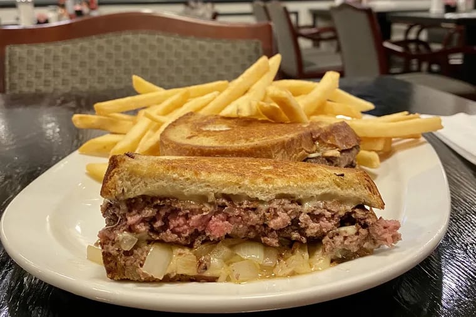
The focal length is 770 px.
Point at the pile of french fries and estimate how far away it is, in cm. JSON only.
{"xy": [242, 104], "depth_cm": 50.3}
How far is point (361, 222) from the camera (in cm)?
33.4
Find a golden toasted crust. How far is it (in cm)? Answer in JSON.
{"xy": [236, 181], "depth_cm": 33.0}
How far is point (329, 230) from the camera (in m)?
0.332
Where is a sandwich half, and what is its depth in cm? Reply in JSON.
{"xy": [233, 218], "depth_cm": 32.9}
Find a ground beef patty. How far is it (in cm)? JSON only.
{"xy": [247, 221], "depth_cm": 33.0}
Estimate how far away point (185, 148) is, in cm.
42.9
